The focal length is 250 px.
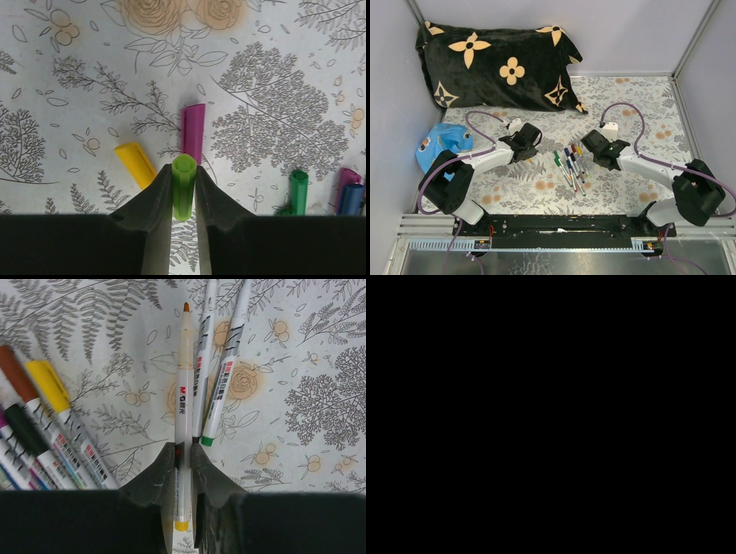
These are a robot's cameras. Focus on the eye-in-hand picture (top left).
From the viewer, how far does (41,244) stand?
0.03 metres

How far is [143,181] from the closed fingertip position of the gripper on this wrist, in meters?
0.03

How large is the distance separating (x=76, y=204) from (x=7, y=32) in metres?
0.11

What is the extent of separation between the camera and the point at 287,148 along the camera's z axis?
186 millimetres

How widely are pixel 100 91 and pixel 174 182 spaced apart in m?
0.07

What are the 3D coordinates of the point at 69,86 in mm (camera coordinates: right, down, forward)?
(-65, -29, 143)

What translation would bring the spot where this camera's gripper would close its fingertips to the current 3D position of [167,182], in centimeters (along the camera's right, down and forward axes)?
(-0.9, 0.0, -3.6)

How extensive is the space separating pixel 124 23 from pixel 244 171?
0.13 metres

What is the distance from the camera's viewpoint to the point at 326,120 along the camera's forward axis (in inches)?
7.38

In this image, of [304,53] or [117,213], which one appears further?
[304,53]

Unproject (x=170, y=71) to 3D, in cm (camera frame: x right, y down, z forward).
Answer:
(-0.7, -4.1, 15.3)

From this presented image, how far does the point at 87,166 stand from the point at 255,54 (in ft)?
0.43

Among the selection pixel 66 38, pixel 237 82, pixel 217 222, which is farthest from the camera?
pixel 237 82

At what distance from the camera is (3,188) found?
0.15 metres

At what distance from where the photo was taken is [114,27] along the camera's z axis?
5.51 inches

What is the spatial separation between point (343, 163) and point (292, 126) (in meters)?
0.07

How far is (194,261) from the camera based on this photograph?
0.20m

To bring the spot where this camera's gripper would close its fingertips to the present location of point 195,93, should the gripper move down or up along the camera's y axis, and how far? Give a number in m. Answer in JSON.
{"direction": "up", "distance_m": 0.049}

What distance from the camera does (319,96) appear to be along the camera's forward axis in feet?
0.59

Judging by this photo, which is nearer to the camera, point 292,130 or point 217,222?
point 217,222

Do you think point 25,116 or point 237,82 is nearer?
point 25,116

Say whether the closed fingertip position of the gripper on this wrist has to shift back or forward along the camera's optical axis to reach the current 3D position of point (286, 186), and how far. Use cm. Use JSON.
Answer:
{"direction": "forward", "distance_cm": 4.7}

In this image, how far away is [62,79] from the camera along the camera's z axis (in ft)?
0.46

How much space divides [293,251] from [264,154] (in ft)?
0.52

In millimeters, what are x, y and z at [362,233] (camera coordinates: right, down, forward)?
(24, 13, 32)

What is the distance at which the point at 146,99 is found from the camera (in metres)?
0.15

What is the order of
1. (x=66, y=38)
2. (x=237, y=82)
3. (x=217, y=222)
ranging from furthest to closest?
(x=237, y=82) > (x=66, y=38) > (x=217, y=222)
